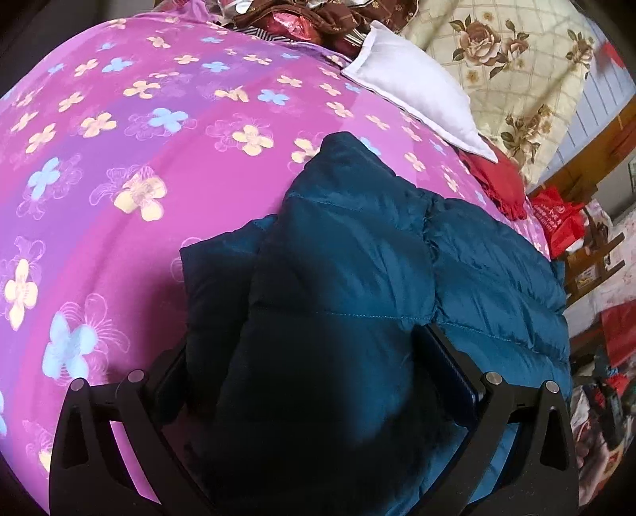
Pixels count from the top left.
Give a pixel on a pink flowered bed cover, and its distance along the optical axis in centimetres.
(119, 139), 13.1 cm
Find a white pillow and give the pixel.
(413, 83)
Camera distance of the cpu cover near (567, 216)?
I can't see the cpu cover here.
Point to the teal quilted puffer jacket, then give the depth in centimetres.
(358, 254), 10.2 cm
